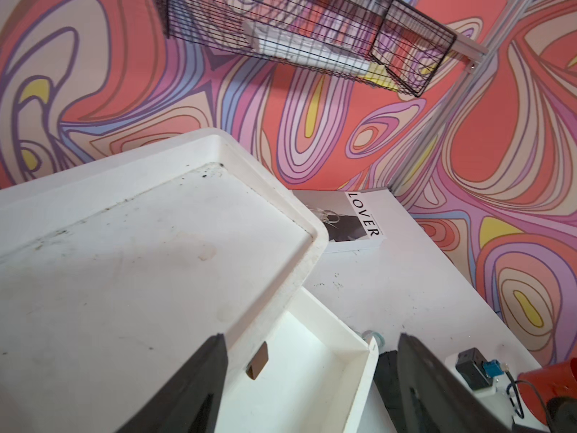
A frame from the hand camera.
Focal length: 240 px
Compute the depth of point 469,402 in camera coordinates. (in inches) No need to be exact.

about 2 inches

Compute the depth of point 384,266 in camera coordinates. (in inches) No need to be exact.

about 24 inches

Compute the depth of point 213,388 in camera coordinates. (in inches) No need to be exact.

about 3 inches

